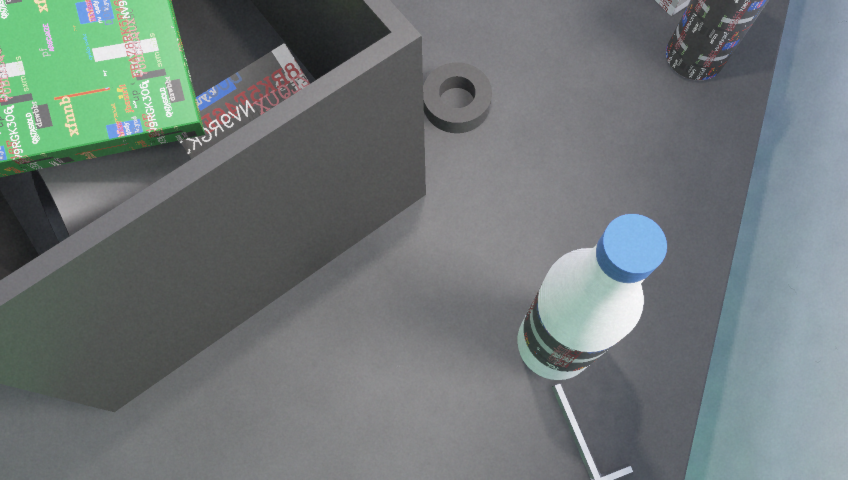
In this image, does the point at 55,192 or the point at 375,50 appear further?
the point at 55,192

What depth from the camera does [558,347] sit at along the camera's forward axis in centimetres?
44.4

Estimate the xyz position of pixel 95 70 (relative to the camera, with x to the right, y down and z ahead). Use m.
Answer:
(-0.191, -0.099, 0.405)

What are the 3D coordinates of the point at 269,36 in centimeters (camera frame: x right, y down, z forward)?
(-14.3, -18.9, 64.7)

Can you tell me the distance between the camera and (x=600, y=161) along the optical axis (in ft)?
1.975

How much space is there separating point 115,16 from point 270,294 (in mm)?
230

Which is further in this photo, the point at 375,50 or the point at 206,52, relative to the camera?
the point at 206,52

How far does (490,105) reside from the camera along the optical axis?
0.617 meters

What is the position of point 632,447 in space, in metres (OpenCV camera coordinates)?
(0.156, 0.155, 0.521)

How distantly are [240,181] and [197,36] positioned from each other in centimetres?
32.4

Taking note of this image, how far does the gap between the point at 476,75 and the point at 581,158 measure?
0.117 m

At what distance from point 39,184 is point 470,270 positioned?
320mm

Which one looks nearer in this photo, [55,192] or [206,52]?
[55,192]

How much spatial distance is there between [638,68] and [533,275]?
0.223 meters

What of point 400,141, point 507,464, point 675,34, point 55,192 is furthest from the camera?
point 675,34

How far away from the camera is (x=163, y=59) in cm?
41.3

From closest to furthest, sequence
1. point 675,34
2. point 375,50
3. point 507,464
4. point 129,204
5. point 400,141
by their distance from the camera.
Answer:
point 129,204 → point 375,50 → point 400,141 → point 507,464 → point 675,34

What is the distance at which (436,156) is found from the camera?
0.606 metres

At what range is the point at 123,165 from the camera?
448 millimetres

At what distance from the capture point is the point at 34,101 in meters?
0.397

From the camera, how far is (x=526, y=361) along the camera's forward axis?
53.7 cm

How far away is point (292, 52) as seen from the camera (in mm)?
641

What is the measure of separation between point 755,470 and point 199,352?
1.538ft
